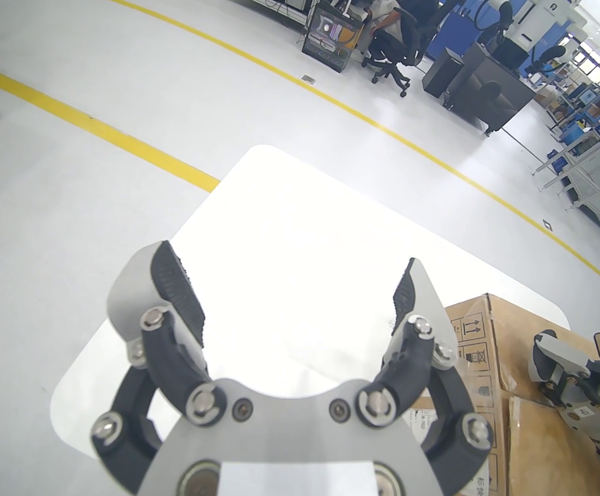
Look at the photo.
Prompt: depth of point (481, 275) relative to point (225, 488), how much more
Response: 527 millimeters

Prompt: depth of point (300, 40) relative to point (134, 163), how much more
Response: 1326 millimeters

Prompt: depth of point (282, 29) relative to point (140, 161), how much more
Response: 1302 millimeters

Prompt: does point (245, 161) exceed 700 millimeters in distance from the camera
True or false?
Response: False

Prompt: Compute the norm of the vector from point (140, 161) to point (300, 40).
Response: 2380 millimeters

